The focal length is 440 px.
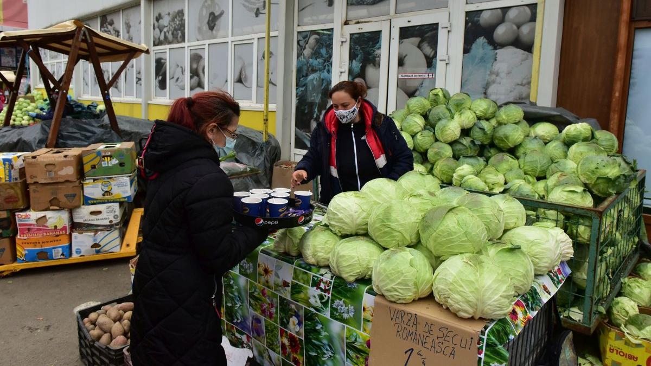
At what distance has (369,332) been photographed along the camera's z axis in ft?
6.29

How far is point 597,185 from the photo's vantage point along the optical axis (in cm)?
321

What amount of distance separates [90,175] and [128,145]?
0.67m

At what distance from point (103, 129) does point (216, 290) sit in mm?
5777

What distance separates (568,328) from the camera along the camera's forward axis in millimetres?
2791

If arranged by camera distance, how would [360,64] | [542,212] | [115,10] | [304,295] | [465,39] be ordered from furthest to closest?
1. [115,10]
2. [360,64]
3. [465,39]
4. [542,212]
5. [304,295]

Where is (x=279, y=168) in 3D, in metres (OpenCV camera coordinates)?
(-0.80, -0.25, 7.59)

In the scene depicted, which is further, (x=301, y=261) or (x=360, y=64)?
(x=360, y=64)

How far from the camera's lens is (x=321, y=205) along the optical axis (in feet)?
10.6

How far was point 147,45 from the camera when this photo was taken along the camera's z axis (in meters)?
12.9

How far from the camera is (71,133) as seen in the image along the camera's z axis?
21.6 feet

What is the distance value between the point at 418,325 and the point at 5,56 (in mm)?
25776

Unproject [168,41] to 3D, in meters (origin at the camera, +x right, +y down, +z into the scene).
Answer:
(-4.40, -3.97, 12.31)

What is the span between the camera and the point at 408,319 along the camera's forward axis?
1.74 metres

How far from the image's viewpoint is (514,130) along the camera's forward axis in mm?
4207

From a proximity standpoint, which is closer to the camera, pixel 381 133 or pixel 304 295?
pixel 304 295

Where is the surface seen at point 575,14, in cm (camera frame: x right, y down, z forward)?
(282, -190, 495)

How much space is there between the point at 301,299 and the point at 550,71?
173 inches

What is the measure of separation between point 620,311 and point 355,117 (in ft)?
7.71

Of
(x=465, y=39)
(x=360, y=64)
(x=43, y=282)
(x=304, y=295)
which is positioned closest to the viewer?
(x=304, y=295)

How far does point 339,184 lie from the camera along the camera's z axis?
3.62 meters

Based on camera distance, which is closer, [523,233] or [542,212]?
[523,233]

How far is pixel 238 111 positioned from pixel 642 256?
4.02 m
